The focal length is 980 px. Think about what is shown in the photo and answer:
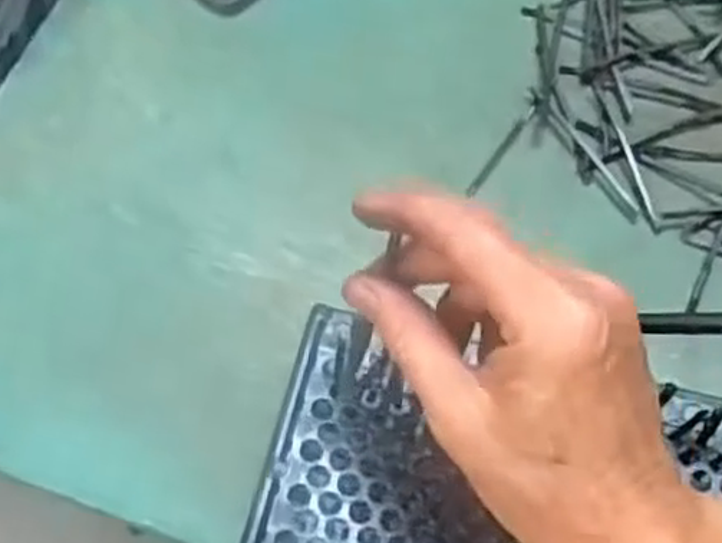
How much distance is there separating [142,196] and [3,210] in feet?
0.234

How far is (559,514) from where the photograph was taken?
10.77 inches

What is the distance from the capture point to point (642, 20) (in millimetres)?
590

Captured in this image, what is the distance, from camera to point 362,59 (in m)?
0.566

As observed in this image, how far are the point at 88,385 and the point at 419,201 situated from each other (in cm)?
24.0

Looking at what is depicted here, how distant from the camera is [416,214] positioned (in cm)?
29.4

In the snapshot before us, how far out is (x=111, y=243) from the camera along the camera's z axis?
50.7 centimetres

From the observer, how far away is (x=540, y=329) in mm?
270

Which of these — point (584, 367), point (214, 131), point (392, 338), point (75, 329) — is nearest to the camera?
point (584, 367)

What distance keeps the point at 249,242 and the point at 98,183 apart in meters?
0.088

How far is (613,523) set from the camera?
274 millimetres

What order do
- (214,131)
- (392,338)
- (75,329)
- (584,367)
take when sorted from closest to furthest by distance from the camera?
(584,367), (392,338), (75,329), (214,131)

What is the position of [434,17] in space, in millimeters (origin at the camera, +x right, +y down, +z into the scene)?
(44, -151, 585)

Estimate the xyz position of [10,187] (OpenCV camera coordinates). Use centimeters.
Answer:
(-18.4, -4.4, 51.4)

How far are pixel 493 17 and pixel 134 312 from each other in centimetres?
27.7

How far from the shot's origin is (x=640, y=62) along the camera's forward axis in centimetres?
57.3

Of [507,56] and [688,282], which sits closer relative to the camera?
[688,282]

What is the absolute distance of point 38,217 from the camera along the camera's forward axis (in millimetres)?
509

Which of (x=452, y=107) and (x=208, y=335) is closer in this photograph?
(x=208, y=335)

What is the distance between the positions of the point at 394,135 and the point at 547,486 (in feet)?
1.008

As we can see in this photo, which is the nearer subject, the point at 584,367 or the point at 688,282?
the point at 584,367

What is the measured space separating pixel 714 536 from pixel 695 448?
3.80 inches

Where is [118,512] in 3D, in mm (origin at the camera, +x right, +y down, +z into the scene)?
(-109, 108, 435)
